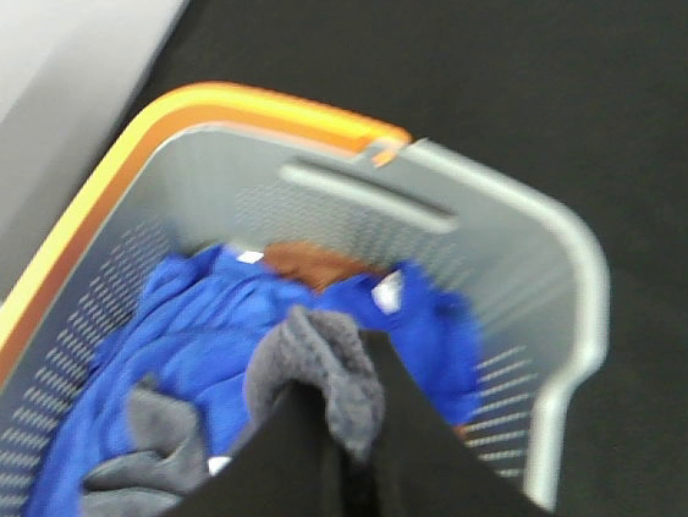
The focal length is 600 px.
[INFO] closer one (the surface at (6, 445), the surface at (665, 315)): the surface at (6, 445)
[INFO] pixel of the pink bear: no pink bear visible
[INFO] bright blue cloth position in the image: (204, 331)
[INFO] the slate-grey towel at (317, 355) depth estimate: 0.095 m
